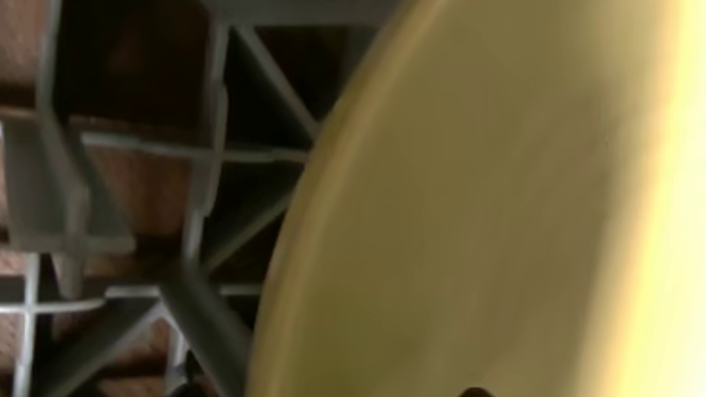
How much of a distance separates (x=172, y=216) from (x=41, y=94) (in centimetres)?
4.4

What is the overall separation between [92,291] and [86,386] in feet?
0.107

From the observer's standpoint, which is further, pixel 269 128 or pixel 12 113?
pixel 269 128

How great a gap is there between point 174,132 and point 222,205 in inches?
0.92

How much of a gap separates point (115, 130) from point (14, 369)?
66 millimetres

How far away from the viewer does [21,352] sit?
144 mm

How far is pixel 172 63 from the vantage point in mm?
153

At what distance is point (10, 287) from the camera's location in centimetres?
14.2

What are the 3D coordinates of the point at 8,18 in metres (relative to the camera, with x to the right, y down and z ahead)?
(-0.076, -0.040, 0.134)

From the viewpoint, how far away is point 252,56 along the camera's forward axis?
15.8cm

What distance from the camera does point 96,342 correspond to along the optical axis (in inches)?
6.20

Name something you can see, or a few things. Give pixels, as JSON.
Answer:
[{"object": "plate", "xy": [636, 178]}]

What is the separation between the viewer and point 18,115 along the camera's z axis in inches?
5.39

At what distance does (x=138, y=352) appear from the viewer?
17.0 centimetres

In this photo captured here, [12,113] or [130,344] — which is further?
[130,344]

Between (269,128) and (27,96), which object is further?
(269,128)

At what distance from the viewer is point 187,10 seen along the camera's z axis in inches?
5.97

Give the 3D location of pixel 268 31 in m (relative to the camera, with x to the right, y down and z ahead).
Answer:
(-0.022, -0.044, 0.161)
